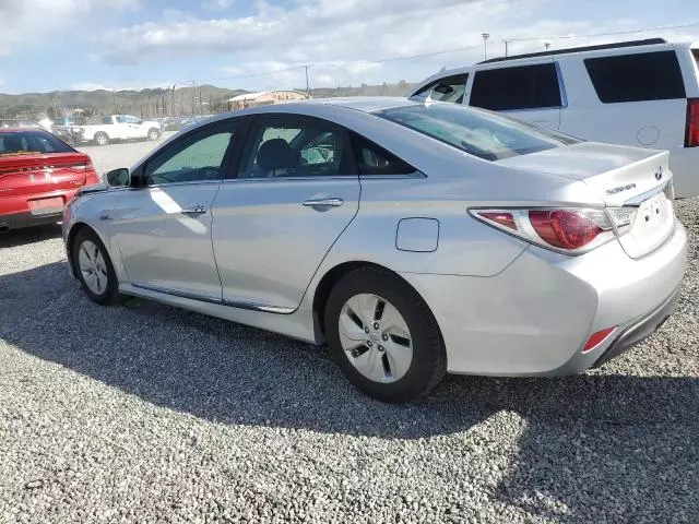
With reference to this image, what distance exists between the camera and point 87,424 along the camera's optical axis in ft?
10.7

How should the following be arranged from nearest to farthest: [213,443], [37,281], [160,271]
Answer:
[213,443] < [160,271] < [37,281]

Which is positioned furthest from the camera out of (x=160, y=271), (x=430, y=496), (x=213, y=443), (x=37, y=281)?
(x=37, y=281)

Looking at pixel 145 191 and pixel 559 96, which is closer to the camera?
pixel 145 191

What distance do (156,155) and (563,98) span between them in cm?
461

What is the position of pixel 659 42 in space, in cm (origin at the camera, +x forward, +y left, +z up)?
(696, -342, 243)

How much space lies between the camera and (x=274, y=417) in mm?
3227

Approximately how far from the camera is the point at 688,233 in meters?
6.15

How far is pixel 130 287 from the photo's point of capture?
15.6 ft

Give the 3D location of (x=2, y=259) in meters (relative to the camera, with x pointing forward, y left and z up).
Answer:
(7.20, 3.95, 0.03)

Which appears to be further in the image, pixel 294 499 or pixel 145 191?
pixel 145 191

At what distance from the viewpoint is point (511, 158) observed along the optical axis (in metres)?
3.01

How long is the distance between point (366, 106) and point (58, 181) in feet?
18.3

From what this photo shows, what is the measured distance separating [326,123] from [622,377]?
212cm

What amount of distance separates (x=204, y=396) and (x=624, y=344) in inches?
85.1

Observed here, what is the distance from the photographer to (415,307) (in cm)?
295

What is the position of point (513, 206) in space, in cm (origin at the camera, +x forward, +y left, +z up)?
(267, -69, 23)

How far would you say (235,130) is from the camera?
3.98 m

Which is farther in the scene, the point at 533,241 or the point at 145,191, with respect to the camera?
the point at 145,191

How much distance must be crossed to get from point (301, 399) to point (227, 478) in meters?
0.76

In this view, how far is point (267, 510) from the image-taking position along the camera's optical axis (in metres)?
2.51

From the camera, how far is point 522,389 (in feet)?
11.1

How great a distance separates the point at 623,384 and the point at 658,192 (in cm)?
101
